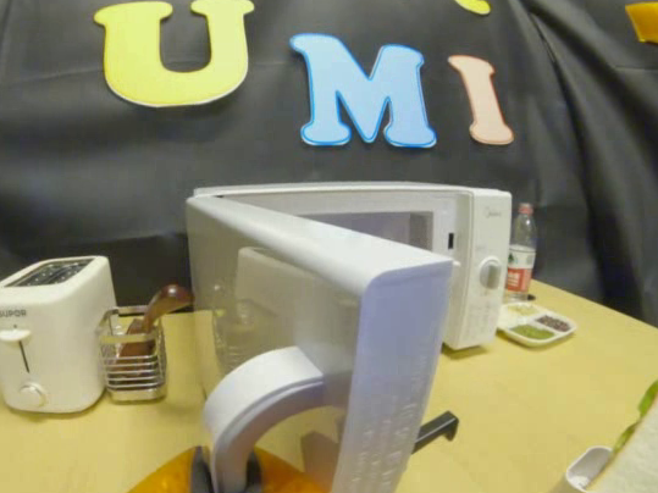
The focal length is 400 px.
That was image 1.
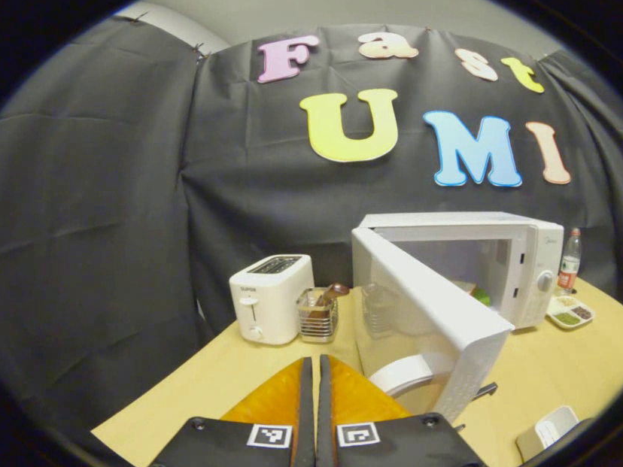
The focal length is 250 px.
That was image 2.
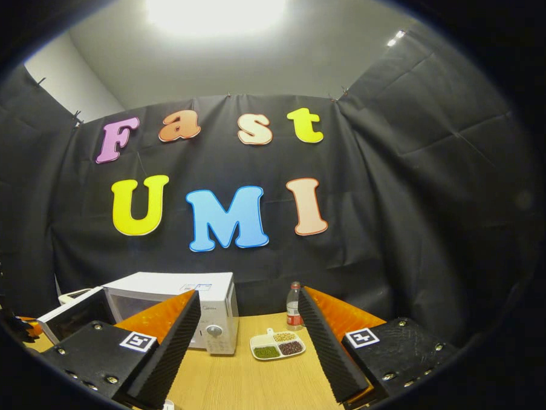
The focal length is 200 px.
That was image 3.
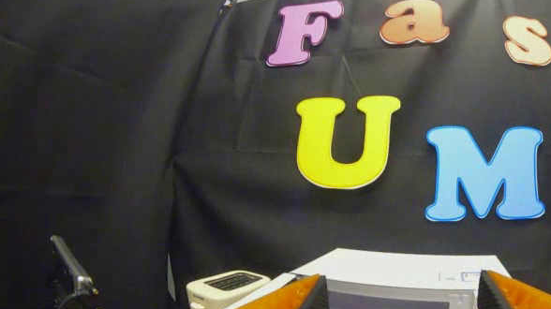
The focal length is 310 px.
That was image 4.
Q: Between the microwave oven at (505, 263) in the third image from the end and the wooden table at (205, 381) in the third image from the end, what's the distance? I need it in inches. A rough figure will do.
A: Straight line: 25 inches.
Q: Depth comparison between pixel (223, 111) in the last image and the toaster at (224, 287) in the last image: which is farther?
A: Pixel (223, 111) in the last image is further.
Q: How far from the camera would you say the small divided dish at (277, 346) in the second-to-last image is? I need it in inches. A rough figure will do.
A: Around 17 inches.
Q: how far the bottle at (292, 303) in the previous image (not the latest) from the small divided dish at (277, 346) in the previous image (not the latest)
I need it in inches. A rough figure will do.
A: Looks like 7 inches.
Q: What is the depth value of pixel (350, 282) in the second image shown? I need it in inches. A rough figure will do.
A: I'd say 31 inches.
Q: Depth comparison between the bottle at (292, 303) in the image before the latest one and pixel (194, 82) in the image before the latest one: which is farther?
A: My answer is pixel (194, 82) in the image before the latest one.
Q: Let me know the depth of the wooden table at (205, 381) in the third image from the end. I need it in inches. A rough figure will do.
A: I'd estimate 13 inches.
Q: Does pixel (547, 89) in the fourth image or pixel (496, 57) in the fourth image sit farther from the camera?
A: Farther: pixel (496, 57) in the fourth image
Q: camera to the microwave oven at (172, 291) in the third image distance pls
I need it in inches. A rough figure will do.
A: 17 inches, roughly.
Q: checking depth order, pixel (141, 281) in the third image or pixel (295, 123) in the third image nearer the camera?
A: Pixel (141, 281) in the third image is closest.
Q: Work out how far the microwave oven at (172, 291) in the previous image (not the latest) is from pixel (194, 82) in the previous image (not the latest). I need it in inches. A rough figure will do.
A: Straight line: 90 inches.
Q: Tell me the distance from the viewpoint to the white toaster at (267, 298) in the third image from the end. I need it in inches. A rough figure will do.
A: Roughly 18 inches from the viewpoint.
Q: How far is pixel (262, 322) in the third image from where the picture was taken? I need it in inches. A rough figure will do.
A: About 25 inches.
